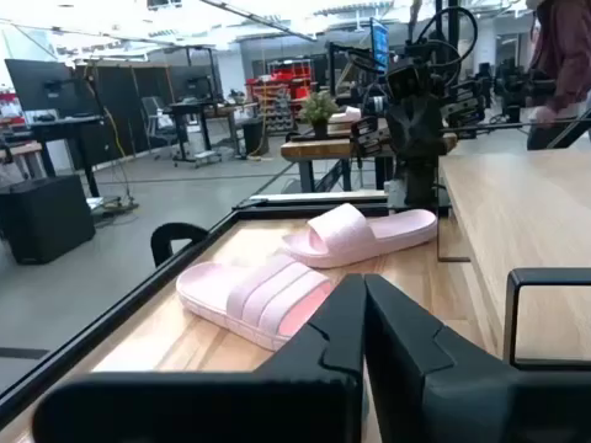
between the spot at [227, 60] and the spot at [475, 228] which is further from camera spot at [227, 60]
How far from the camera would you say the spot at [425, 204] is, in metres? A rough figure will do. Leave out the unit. 0.7
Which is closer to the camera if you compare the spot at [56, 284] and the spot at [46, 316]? spot at [46, 316]
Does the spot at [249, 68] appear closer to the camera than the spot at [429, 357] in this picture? No
